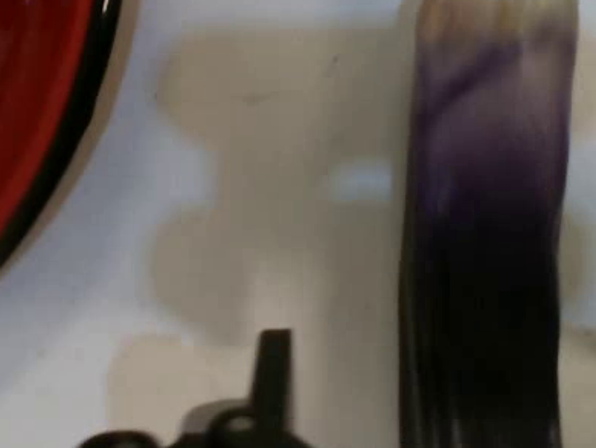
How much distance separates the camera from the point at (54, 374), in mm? It's roughly 227 mm from the lens.
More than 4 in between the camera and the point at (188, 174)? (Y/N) Y
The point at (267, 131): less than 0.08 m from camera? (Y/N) N
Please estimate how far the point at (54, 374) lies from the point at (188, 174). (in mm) They're about 62 mm apart.
